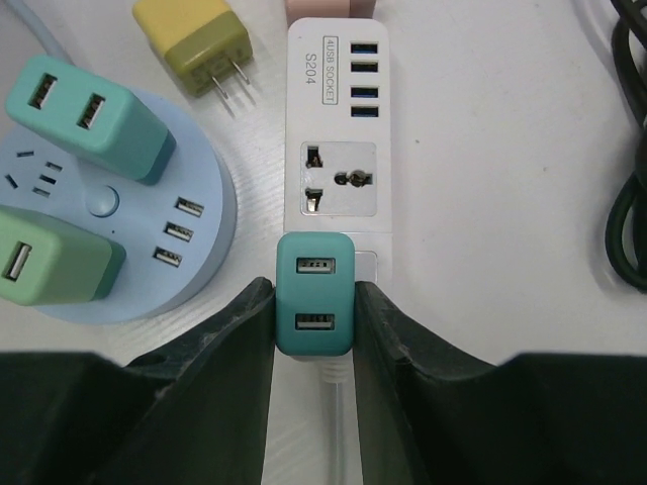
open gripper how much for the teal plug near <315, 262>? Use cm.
2.5cm
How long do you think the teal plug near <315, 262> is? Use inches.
1.5in
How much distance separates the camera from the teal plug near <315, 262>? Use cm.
12.8cm
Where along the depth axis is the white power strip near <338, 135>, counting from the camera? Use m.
0.176m
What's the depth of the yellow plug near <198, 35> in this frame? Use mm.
185mm
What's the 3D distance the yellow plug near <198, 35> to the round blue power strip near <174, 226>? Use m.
0.091m
